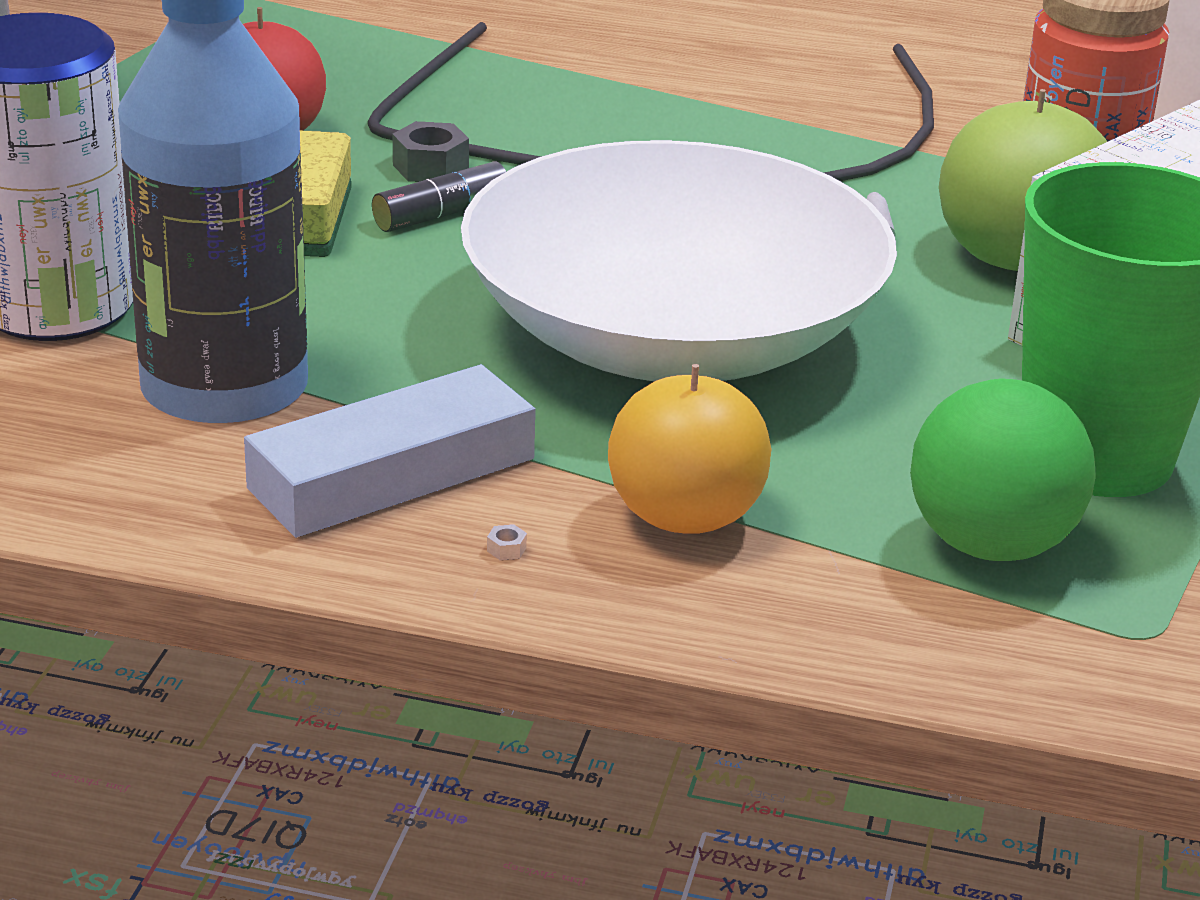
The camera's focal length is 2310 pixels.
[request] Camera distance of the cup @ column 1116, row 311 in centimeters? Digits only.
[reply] 84.1
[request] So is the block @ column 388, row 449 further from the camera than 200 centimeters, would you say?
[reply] No.
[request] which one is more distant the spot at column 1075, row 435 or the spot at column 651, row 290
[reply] spot at column 651, row 290
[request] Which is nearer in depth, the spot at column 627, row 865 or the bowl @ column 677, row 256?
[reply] bowl @ column 677, row 256
